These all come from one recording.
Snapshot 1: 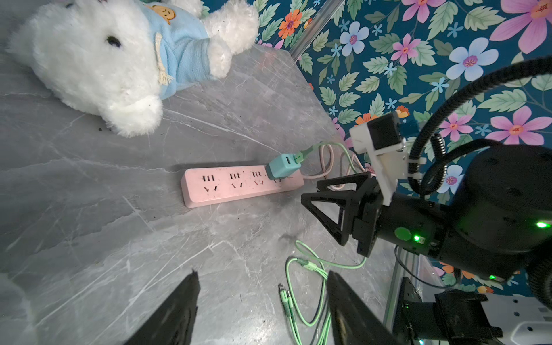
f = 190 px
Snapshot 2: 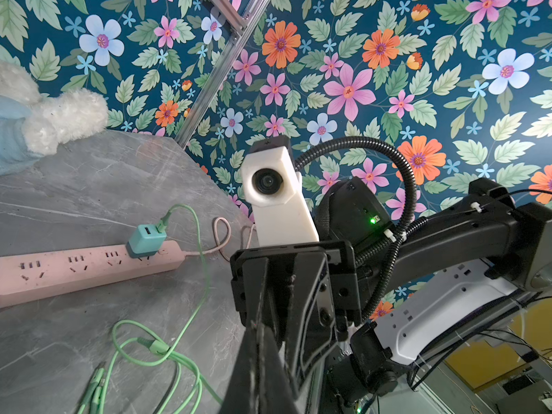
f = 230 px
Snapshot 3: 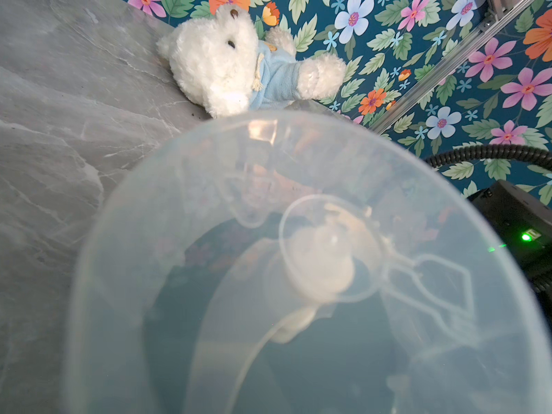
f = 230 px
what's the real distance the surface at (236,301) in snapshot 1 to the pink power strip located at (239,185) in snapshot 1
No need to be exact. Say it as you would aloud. fourteen centimetres
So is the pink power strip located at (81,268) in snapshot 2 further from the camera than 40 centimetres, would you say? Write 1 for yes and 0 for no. 0
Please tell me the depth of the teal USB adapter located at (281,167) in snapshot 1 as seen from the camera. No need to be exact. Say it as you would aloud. thirty-one centimetres
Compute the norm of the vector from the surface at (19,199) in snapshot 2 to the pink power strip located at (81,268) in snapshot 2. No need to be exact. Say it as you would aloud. fifteen centimetres
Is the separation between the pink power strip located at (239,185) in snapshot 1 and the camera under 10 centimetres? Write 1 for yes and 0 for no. 0
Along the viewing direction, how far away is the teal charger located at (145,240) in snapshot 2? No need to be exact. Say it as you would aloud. thirty-two centimetres
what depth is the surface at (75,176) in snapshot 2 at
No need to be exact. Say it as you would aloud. forty centimetres
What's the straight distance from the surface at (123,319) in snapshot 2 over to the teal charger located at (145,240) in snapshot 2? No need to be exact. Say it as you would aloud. ten centimetres
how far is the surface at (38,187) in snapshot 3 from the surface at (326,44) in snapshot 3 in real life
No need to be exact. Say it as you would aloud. fifty-seven centimetres
